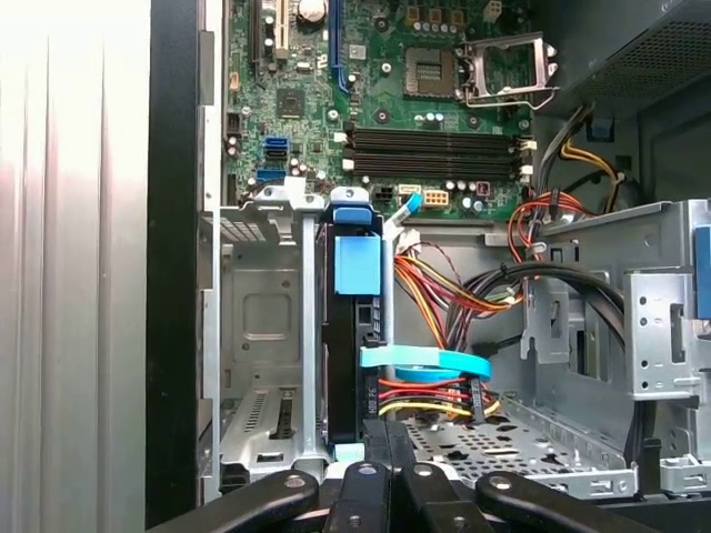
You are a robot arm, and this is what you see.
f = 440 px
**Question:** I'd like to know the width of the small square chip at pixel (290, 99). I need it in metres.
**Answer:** 0.021m or so.

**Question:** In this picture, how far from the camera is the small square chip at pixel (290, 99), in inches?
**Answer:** Its depth is about 13.3in.

